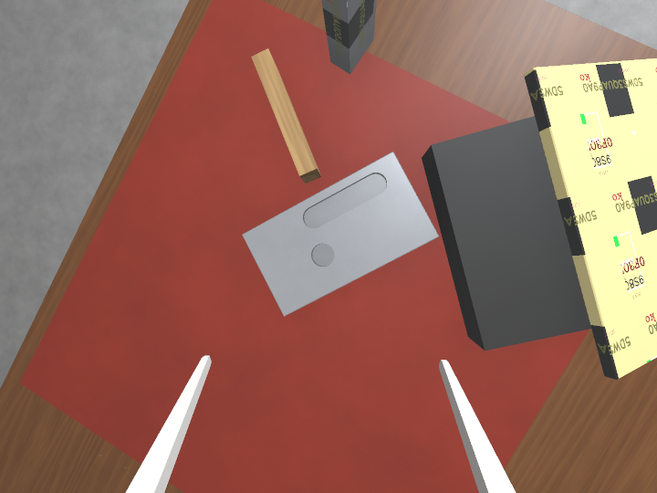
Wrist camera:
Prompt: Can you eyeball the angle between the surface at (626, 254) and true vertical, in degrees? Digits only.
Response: 68

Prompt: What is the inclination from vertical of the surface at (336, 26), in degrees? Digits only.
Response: 0

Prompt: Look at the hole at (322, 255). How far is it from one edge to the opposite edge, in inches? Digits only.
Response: 0.6

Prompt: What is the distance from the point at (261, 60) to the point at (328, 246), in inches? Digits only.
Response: 4.9

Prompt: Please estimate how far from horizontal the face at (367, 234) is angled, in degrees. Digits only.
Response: 0

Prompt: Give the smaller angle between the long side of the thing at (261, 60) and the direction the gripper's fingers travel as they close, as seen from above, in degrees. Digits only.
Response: 67

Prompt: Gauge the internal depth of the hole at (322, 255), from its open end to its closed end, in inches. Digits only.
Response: 0.2

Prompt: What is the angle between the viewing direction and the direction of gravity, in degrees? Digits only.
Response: 6

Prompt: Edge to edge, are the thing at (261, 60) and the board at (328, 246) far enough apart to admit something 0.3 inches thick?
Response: Yes

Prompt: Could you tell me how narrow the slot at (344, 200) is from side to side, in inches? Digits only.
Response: 0.6

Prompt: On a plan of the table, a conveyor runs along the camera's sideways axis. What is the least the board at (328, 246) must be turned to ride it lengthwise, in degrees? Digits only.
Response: 28

